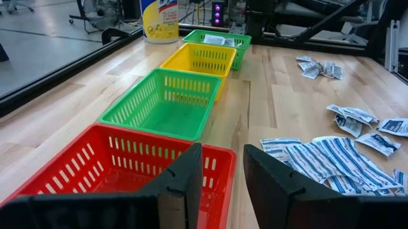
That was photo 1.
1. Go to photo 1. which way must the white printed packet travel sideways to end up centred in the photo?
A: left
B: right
A
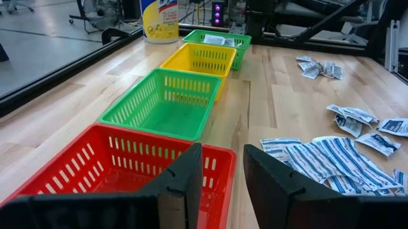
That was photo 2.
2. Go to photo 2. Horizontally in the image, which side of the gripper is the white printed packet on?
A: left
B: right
B
